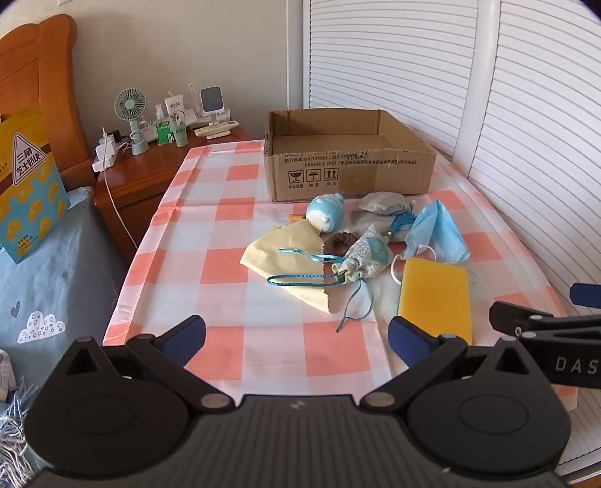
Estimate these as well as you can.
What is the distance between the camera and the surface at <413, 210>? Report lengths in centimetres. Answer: 38.2
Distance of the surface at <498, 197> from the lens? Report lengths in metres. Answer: 0.448
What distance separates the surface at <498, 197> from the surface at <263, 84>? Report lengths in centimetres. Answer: 91.8
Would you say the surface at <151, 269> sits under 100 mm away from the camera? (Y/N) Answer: N
